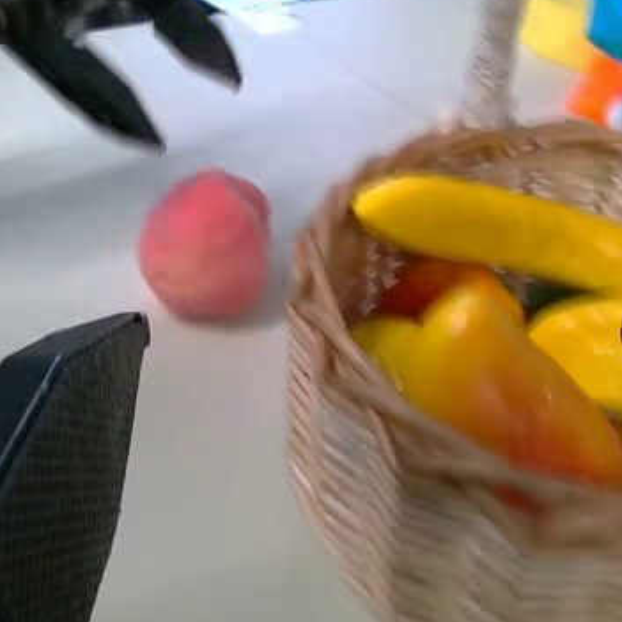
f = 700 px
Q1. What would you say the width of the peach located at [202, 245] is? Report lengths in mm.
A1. The width of the peach located at [202, 245] is 61 millimetres.

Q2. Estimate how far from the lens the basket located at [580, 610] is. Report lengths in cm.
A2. The z-distance from the camera to the basket located at [580, 610] is 16.9 centimetres.

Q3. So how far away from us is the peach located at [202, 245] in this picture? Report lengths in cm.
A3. The camera is separated from the peach located at [202, 245] by 31.7 centimetres.

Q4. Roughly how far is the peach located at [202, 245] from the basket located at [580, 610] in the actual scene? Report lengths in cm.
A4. The Euclidean distance from the peach located at [202, 245] to the basket located at [580, 610] measures 21.4 centimetres.

